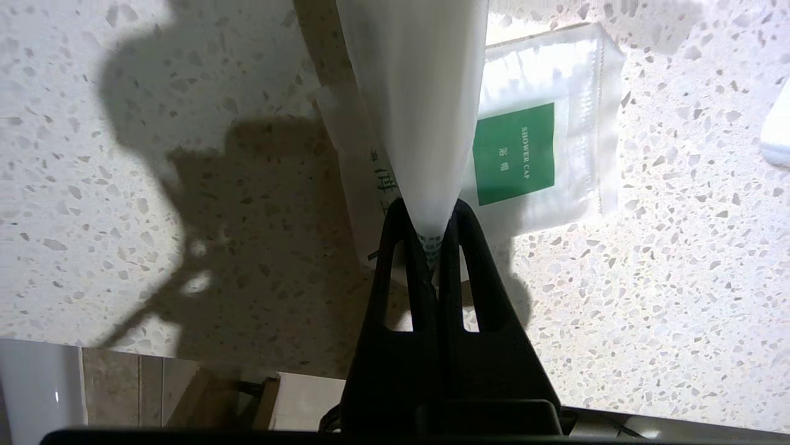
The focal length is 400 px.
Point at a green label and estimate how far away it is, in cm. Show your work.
Location: (514, 135)
Opposite edges: (506, 114), (525, 193)
Apparent size = sqrt((525 - 506)^2 + (193 - 114)^2) = 81 px
Real size: about 2.9 cm
Distance from the camera = focal length * real size / apparent size = 400 * 2.9 / 81 = 14.3 cm
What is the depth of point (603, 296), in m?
0.170
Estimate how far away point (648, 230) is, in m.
0.159
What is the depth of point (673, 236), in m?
0.160
